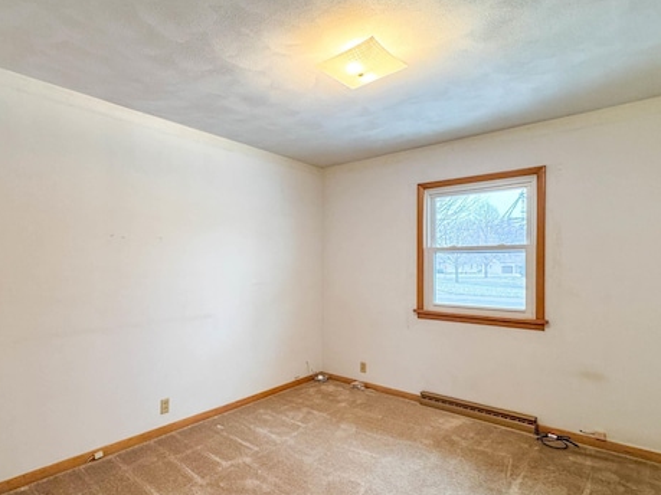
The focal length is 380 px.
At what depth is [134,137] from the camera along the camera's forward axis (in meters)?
2.75

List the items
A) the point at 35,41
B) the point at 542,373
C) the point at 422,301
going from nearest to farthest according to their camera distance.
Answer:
the point at 35,41 → the point at 542,373 → the point at 422,301

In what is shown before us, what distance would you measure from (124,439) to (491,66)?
343cm

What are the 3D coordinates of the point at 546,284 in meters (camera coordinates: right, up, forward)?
(1.70, -0.32, 3.21)

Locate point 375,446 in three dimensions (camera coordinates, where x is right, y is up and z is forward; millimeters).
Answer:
(319, -1493, 2735)

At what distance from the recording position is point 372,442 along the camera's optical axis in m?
2.80

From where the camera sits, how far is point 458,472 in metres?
2.44

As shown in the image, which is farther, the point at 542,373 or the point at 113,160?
the point at 542,373

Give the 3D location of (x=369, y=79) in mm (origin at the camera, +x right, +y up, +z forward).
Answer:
(199, 926, 2244)

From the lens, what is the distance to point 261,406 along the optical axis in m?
3.44

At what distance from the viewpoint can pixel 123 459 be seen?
2360 mm

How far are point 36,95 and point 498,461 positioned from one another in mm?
3850

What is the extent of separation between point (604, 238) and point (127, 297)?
354 cm

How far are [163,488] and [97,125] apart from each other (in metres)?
2.41

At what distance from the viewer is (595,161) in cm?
310

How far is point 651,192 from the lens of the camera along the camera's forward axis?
9.52ft

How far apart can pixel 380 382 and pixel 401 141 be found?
2.44 m

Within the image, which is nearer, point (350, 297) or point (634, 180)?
point (634, 180)

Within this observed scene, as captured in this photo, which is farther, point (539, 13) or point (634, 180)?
point (634, 180)

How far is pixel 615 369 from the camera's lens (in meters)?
2.93

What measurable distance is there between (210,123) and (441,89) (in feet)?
5.66

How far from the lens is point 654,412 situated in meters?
2.78

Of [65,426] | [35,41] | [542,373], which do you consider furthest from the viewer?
[542,373]
